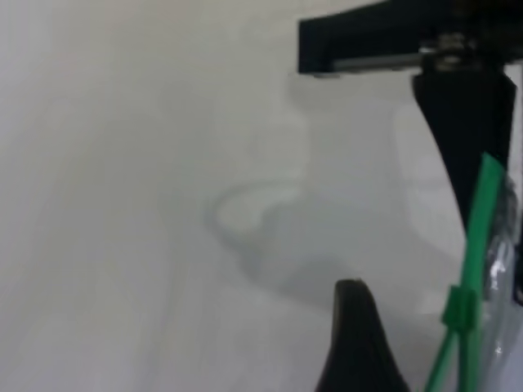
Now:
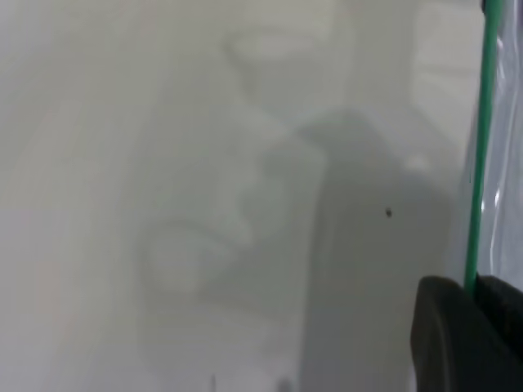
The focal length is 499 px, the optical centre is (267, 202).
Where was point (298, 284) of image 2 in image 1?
[275, 375]
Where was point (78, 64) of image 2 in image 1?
[45, 174]
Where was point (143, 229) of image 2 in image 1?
[119, 338]
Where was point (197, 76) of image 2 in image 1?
[159, 169]
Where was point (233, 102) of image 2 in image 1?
[196, 191]
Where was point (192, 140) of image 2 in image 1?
[160, 237]
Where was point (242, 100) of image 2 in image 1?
[205, 187]
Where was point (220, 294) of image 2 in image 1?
out of view
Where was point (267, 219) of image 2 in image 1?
[239, 310]
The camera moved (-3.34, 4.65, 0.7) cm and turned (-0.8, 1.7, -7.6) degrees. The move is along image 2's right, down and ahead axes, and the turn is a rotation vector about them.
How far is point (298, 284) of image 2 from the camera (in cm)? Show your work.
In image 1: (275, 375)
Lens distortion: small
Corrected for the turn = (275, 375) rotated by (0.8, -1.7, 7.6) degrees = (238, 366)
Shift in y = 366 - 284 = 82 px
Pixels from centre = 366 - 202 = 164 px
Depth = (focal length · move down - pixels from centre · move ahead) / shift = (499 · 4.65 - 164 · 0.7) / 82 = (2320.35 - 114.8) / 82 = 2205.55 / 82 = 26.9 cm
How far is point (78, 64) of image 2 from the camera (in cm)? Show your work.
In image 1: (45, 174)
Lens distortion: small
Corrected for the turn = (45, 174) rotated by (0.8, -1.7, 7.6) degrees = (33, 136)
Shift in y = 136 - 64 = 72 px
Pixels from centre = 136 - 202 = -66 px
Depth = (focal length · move down - pixels from centre · move ahead) / shift = (499 · 4.65 - (-66) · 0.7) / 72 = (2320.35 - (-46.2)) / 72 = 2366.55 / 72 = 32.9 cm
